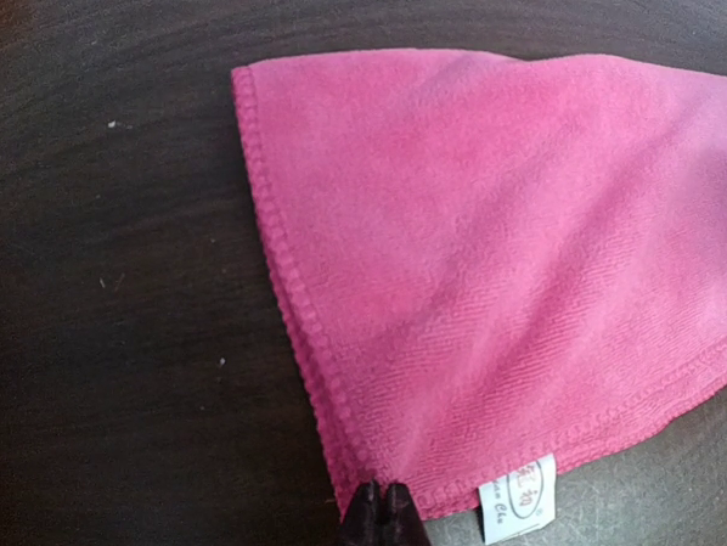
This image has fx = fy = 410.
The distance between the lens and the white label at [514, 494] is 98 mm.
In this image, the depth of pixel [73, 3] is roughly 130 mm.
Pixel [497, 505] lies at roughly 97 mm from the camera.
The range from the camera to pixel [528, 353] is 104 mm.
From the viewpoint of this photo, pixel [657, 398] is 108 mm away.
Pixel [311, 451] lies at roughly 101 mm from the camera.
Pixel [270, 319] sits 108 mm from the camera.
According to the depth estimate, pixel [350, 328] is 103 mm from the camera.
